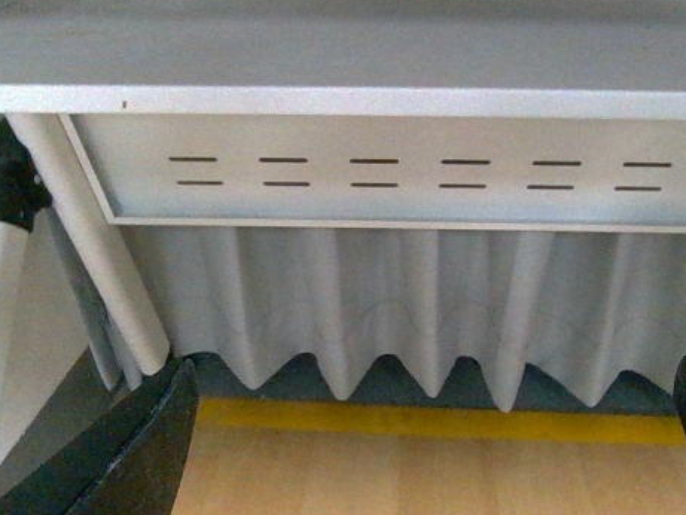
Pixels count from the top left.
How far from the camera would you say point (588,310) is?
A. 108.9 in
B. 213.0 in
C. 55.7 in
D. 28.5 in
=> D. 28.5 in
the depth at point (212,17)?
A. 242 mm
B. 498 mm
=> B. 498 mm
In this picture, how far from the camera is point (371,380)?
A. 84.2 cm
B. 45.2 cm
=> A. 84.2 cm
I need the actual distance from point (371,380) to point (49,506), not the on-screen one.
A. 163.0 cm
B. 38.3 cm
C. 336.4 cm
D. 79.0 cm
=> D. 79.0 cm
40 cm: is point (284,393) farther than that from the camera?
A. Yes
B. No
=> A. Yes
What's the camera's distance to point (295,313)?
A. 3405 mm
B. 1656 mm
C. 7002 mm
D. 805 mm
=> D. 805 mm
